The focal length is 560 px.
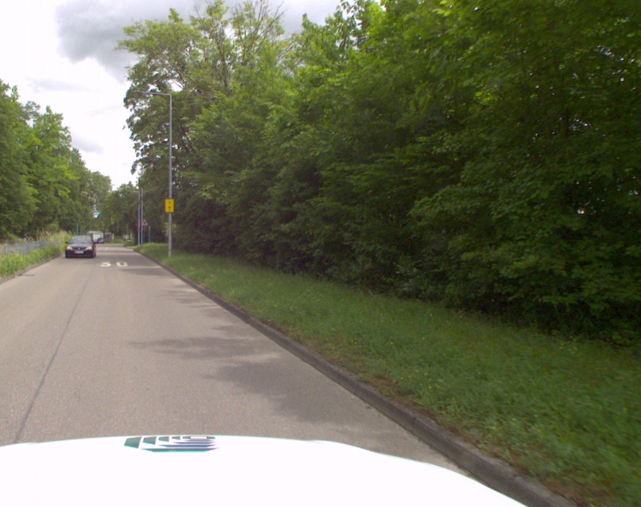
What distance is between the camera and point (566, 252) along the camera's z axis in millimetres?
7203

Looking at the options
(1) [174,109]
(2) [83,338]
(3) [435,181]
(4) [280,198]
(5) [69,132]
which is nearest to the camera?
(2) [83,338]

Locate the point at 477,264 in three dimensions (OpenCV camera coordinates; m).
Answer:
(1.92, 0.12, 8.20)

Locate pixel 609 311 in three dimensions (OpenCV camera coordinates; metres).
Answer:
(3.13, 0.63, 7.64)

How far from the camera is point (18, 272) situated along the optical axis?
17854mm

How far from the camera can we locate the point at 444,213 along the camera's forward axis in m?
8.50

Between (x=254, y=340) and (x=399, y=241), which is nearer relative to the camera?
(x=254, y=340)

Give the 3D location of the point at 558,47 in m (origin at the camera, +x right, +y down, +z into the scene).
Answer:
(2.21, -2.00, 6.22)

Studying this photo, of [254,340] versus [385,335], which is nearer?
[385,335]

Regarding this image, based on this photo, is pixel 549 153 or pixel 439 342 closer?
pixel 439 342

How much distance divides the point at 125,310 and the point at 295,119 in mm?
7555

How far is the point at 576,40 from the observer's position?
6.16 metres

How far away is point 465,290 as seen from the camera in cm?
1000

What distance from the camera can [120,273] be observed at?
19.3m

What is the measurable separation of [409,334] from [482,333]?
0.93m

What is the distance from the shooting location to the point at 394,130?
36.7 ft

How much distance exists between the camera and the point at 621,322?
7.21 meters

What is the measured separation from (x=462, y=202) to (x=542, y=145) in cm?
107

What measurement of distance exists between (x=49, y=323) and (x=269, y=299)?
3863mm

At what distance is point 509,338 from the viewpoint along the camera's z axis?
6527 mm

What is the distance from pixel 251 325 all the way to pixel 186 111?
75.2 ft

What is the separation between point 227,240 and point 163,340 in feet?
60.2

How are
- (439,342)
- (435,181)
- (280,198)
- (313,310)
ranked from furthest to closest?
(280,198), (435,181), (313,310), (439,342)
